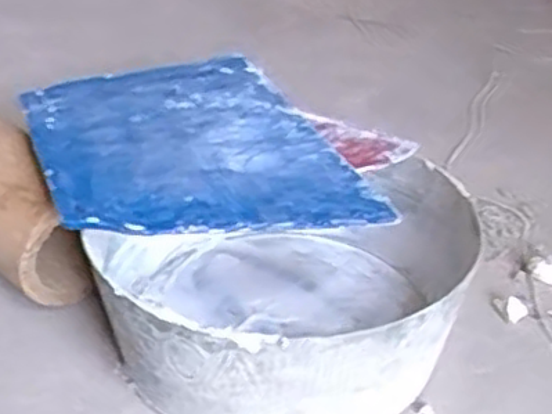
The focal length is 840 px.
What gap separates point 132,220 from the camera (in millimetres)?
378

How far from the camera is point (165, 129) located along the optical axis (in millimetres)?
456

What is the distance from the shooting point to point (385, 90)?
0.714 m

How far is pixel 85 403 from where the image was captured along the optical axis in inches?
16.24

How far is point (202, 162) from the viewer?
16.92 inches

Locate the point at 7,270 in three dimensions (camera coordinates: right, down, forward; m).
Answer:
(-0.135, 0.032, 0.444)

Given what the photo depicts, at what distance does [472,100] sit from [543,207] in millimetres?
133

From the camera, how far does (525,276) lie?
49.4cm

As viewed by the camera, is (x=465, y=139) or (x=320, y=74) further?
(x=320, y=74)

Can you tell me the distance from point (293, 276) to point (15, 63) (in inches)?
13.29

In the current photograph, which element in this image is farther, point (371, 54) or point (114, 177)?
point (371, 54)

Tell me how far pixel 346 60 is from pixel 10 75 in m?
0.285

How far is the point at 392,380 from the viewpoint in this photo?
1.228 feet

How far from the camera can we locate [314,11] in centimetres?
83.6

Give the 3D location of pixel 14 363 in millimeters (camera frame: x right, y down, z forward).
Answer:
(-128, 77, 435)

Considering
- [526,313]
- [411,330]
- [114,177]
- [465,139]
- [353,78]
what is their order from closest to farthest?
1. [411,330]
2. [114,177]
3. [526,313]
4. [465,139]
5. [353,78]

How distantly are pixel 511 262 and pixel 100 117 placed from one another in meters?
0.255

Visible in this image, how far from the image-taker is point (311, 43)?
79.9 centimetres

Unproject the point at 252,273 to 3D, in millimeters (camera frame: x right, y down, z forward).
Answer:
(-13, 38, 492)

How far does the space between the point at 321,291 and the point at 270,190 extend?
88mm

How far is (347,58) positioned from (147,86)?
306mm

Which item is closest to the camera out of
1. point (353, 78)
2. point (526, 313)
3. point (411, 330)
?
point (411, 330)
